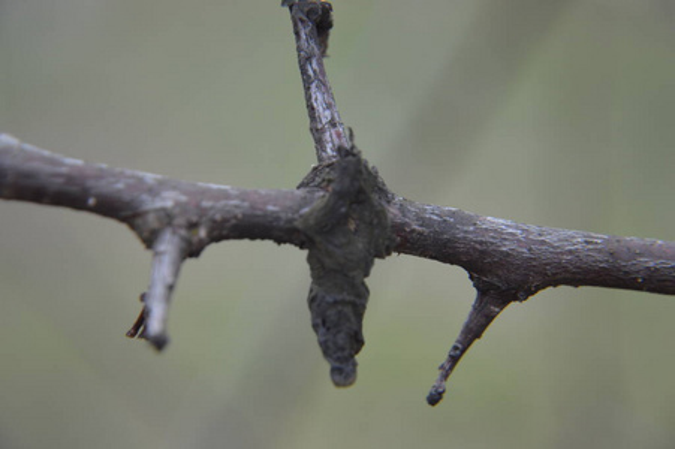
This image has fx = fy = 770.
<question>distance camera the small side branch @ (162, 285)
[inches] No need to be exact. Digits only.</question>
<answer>4</answer>
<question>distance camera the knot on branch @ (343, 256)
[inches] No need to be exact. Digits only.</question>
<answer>5</answer>
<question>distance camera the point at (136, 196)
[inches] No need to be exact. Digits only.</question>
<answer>4</answer>
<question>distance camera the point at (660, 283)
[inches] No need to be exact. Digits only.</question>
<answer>6</answer>
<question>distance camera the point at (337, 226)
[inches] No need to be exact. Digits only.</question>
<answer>5</answer>
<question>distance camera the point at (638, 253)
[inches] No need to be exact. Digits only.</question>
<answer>5</answer>
